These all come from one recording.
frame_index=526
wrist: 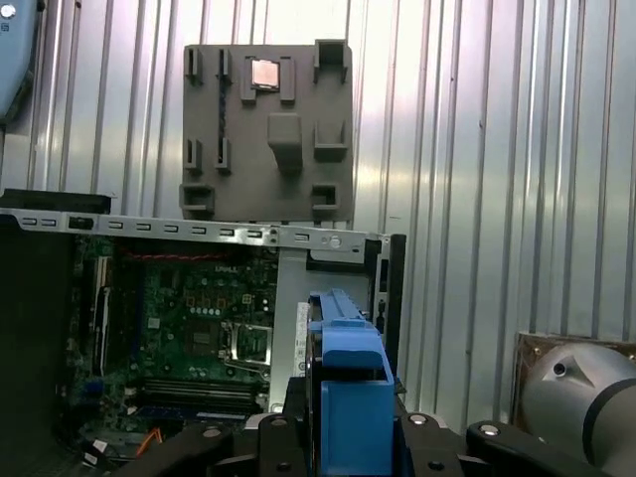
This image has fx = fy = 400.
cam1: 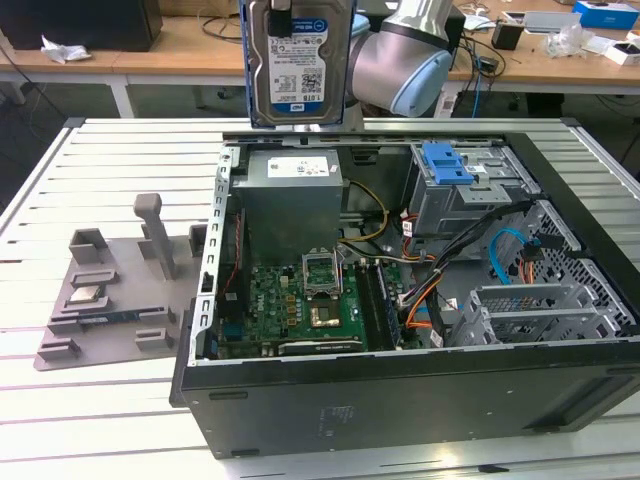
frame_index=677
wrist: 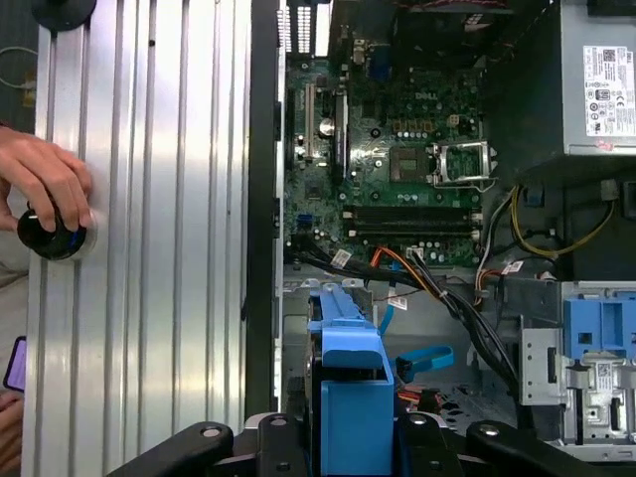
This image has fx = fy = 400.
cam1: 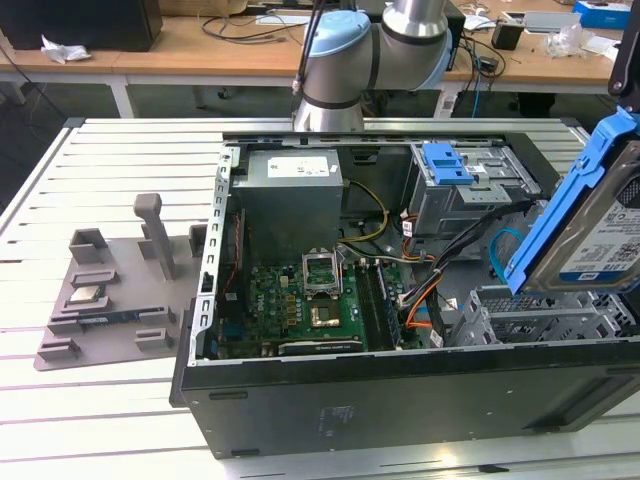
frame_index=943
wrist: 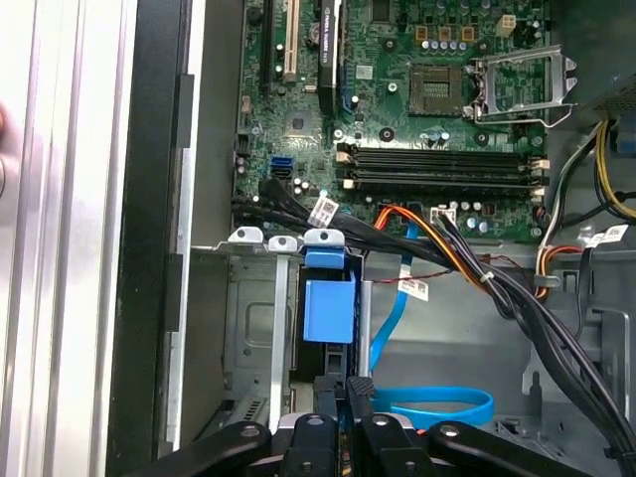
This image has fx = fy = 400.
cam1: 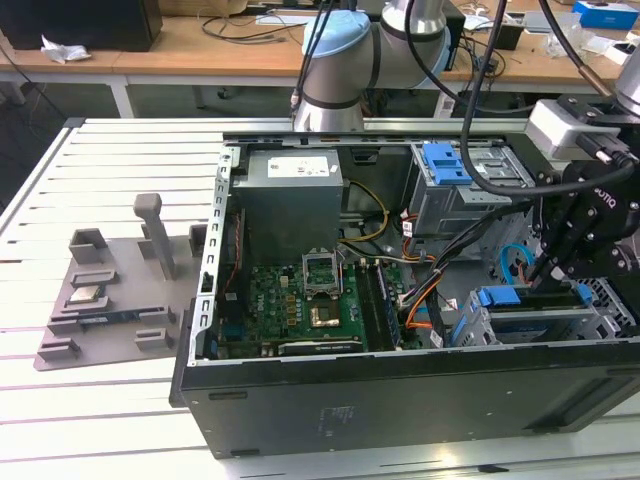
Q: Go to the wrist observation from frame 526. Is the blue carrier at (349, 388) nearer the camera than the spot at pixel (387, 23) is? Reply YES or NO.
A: YES
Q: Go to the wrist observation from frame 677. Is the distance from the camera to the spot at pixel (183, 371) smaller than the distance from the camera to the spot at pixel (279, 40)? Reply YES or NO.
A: NO
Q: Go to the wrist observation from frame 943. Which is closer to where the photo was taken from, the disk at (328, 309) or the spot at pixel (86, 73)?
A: disk at (328, 309)
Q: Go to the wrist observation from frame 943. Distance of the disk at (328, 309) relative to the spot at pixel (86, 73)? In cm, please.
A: 33
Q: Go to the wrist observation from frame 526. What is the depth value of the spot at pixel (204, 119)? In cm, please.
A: 48
